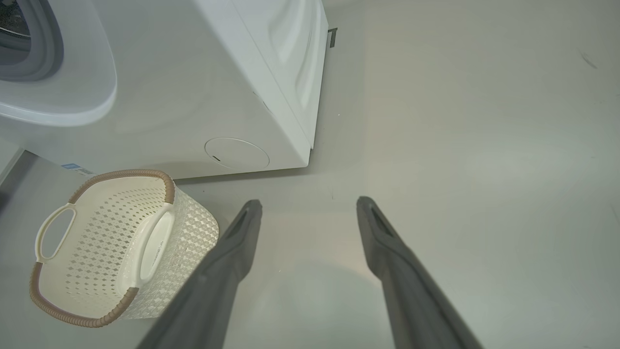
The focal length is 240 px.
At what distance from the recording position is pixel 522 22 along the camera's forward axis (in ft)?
1.418

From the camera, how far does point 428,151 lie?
374 millimetres

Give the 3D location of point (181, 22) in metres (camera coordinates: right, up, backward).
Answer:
(-0.108, 0.128, -0.198)

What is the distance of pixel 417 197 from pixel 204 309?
0.336m

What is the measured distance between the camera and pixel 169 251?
1.033 ft

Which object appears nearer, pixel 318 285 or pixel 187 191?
pixel 318 285

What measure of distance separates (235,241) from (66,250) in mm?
526

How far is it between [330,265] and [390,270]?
11.04 inches

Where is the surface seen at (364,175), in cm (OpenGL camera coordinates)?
(8.8, -0.2, -39.1)

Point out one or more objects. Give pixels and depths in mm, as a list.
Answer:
- white washing machine (192, 96): 278 mm
- grey rubber gasket (42, 48): 251 mm
- basket (120, 272): 461 mm

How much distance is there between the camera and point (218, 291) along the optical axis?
6.9 cm

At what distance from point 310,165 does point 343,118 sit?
0.116 metres

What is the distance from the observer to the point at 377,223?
0.095 m

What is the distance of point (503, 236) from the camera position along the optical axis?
0.939 ft

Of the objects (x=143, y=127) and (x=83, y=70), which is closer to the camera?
(x=83, y=70)

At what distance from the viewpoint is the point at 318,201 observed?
1.305 feet

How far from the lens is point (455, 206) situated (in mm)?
322

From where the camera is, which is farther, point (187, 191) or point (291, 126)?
point (187, 191)
